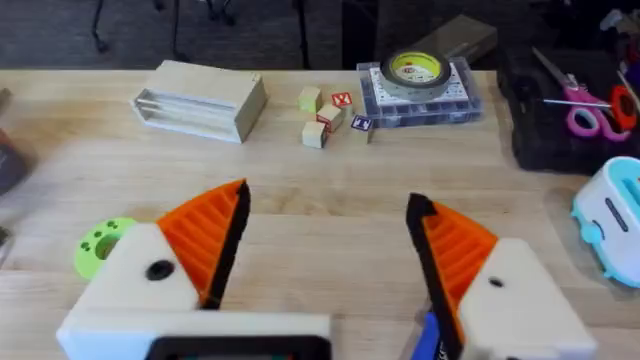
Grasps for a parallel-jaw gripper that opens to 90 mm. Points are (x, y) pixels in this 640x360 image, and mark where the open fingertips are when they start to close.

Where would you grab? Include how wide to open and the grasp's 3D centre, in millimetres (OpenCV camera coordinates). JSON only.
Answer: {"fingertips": [[300, 126], [337, 143]], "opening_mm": 70, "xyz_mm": [-10, -63, 584]}

